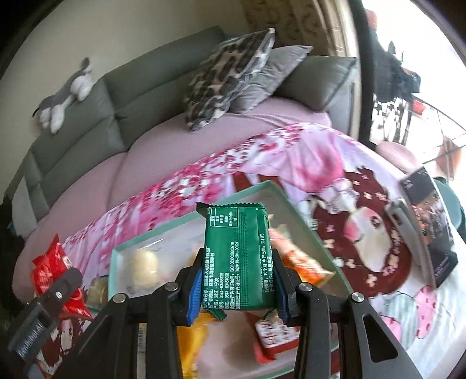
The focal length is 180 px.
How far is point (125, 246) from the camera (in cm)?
25.3
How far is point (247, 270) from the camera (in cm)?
9.3
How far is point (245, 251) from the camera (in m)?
0.100
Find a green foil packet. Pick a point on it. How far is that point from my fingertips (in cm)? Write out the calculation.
Where the fingertips would meet: at (237, 255), depth ≈ 12.9 cm
Green foil packet: at (238, 265), depth ≈ 9.5 cm
Forward = object depth - fingertip depth = 9.5 - 12.9 = -3.4 cm
Right of the fingertips ≈ 0.0 cm
Down from the fingertips ≈ -0.4 cm
Total distance = sqrt(forward^2 + right^2 + down^2) = sqrt((-3.4)^2 + 0.0^2 + (-0.4)^2) = 3.4 cm
